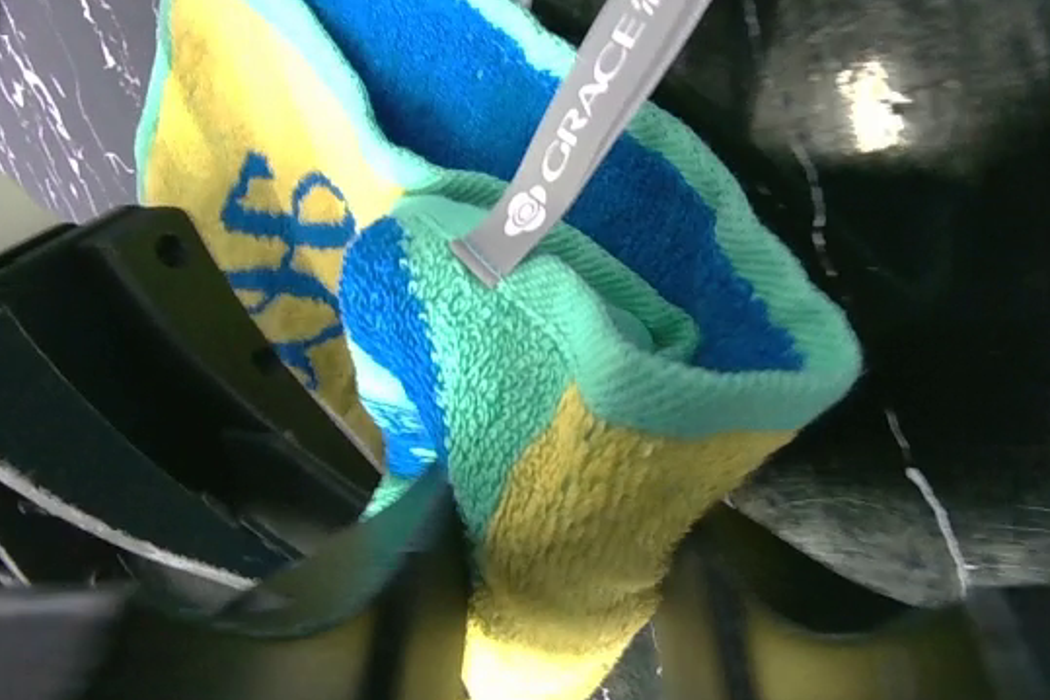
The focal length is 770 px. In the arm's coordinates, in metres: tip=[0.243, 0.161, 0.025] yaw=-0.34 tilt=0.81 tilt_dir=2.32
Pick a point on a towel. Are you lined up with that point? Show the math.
Towel: pixel (351, 88)
Where the gripper would land if it went straight down: (613, 422)
Offset right in the image ~ -0.044 m
Offset up in the image ~ 0.065 m
Image right, in the arm's axes = (cos(yaw), sin(yaw)) = (cos(-0.34), sin(-0.34)) = (0.943, -0.333)
Image up, in the arm's axes = (-sin(yaw), cos(yaw)) = (0.333, 0.943)
Move = offset right * image right + offset up * image up = -0.044 * (0.943, -0.333) + 0.065 * (0.333, 0.943) = (-0.020, 0.076) m
Target = tip + move = (0.243, 0.161) + (-0.020, 0.076) = (0.223, 0.237) m
Length of the move = sqrt((-0.020)**2 + 0.076**2) = 0.079 m
Lined up (within 0.02 m)? 0.079 >= 0.02, so no
